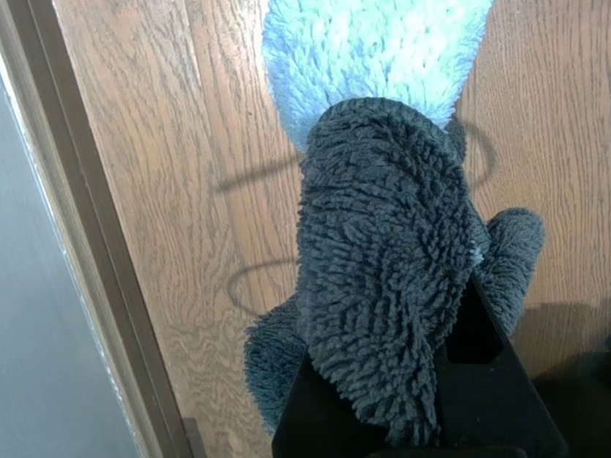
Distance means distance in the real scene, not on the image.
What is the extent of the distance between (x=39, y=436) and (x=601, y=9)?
1.963 feet

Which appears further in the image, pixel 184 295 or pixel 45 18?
pixel 184 295

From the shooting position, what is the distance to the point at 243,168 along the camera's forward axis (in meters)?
0.490

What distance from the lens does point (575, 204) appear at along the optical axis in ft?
1.528

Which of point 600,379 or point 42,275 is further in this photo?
point 600,379

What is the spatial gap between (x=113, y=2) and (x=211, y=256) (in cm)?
25.4

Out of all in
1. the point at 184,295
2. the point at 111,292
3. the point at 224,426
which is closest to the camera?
the point at 111,292

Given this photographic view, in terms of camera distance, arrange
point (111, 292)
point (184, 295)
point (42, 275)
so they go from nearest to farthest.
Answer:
point (42, 275), point (111, 292), point (184, 295)

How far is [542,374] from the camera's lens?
547 mm

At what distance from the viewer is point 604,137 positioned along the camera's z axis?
0.437m

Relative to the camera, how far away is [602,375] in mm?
538

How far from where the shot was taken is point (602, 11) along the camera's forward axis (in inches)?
15.37

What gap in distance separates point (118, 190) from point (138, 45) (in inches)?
5.72

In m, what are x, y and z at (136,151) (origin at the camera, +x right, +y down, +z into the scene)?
(-0.164, -0.076, 0.493)

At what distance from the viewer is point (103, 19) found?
44.7cm

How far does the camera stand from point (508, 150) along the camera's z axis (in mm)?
454

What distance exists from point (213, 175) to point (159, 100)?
0.085 metres

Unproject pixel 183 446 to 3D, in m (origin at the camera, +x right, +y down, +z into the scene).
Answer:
(-0.155, 0.280, 0.624)

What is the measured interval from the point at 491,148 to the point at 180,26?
309mm

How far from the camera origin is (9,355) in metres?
0.392

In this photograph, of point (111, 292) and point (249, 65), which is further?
point (111, 292)

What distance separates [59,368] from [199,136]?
24.7 cm

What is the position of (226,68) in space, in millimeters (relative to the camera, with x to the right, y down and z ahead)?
(-71, -147, 453)
